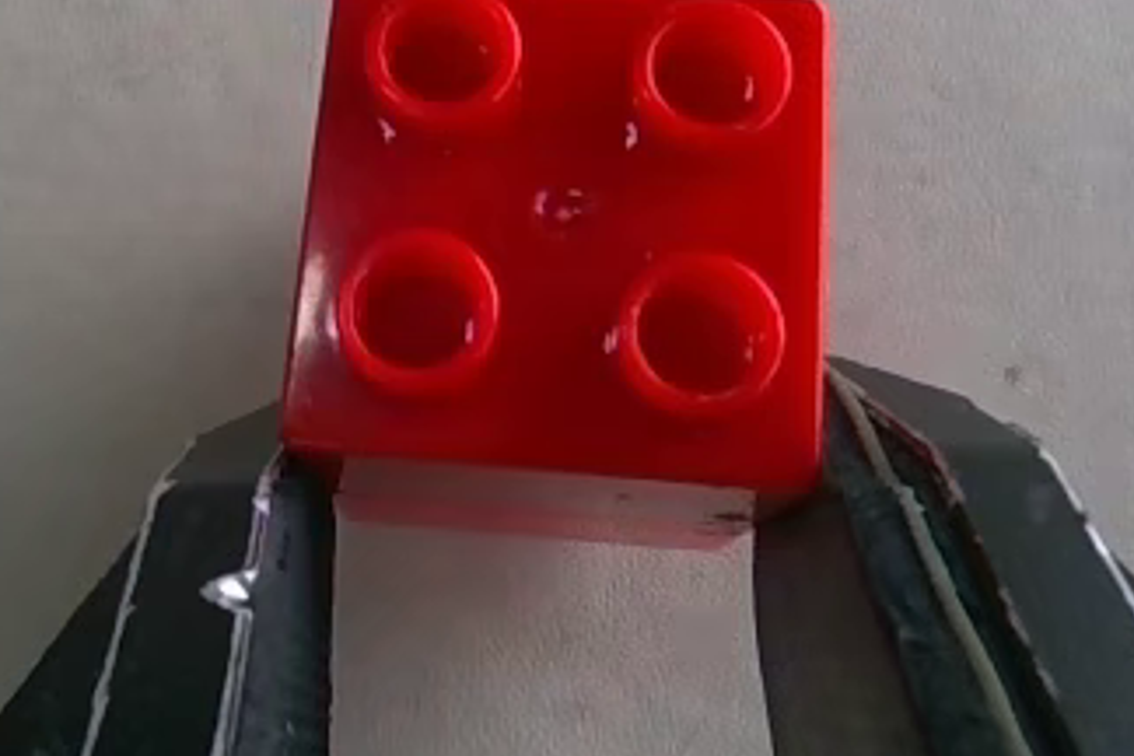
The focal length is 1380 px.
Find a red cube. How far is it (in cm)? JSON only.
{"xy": [554, 243], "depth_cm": 8.2}
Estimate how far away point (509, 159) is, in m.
0.084
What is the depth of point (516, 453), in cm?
7.9
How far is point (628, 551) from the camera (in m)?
0.109
